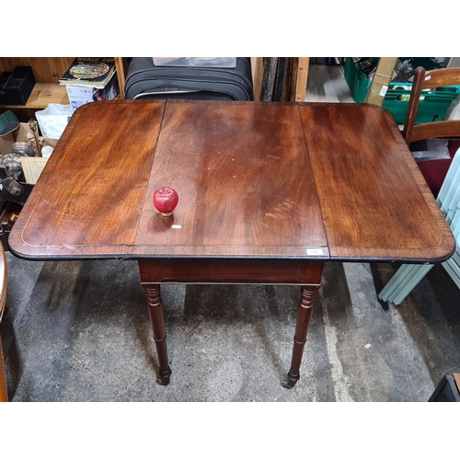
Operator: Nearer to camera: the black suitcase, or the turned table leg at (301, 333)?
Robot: turned table leg
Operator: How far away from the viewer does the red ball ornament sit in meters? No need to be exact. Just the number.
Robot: 1.7
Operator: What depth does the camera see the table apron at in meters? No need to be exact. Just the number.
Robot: 1.7
